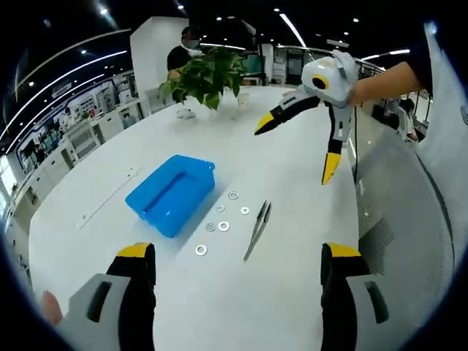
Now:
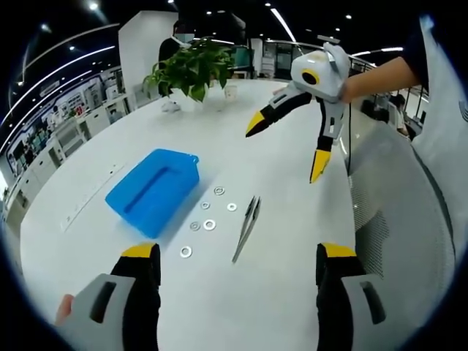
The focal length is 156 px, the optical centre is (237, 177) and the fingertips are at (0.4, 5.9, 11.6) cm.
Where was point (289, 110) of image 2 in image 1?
[297, 111]
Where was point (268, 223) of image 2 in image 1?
[279, 226]
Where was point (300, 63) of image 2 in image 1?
[310, 68]
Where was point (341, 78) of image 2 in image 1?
[349, 83]
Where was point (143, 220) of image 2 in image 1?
[161, 220]
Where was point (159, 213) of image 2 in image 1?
[177, 214]
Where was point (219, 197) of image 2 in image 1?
[233, 201]
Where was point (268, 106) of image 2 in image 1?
[278, 107]
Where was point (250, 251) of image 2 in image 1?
[260, 253]
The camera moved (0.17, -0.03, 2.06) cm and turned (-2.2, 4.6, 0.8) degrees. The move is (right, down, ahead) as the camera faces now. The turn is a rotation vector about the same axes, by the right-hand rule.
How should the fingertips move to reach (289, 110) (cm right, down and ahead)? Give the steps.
In image 1: (297, 111)
Lens distortion: too large to triangulate
Depth: about 23.0 cm
Right of the camera: about 8.5 cm
Down from the camera: about -11.2 cm
From the fingertips = (right, down, depth) - fingertips = (8.5, -11.2, 23.0) - (0.4, 5.9, 11.6) = (8.1, -17.1, 11.4) cm
Between the fingers? no
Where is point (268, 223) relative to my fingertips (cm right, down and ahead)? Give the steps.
In image 1: (279, 226)
Lens distortion: small
Corrected for the turn = (279, 226) rotated by (2.2, -4.6, -0.8) degrees = (266, 218)
Parallax in y = 218 - 223 = -5 px, too small to triangulate
Depth: about 23.3 cm
Right of the camera: about 4.8 cm
Down from the camera: about 7.2 cm
From the fingertips = (right, down, depth) - fingertips = (4.8, 7.2, 23.3) - (0.4, 5.9, 11.6) = (4.4, 1.3, 11.7) cm
Between the fingers? no
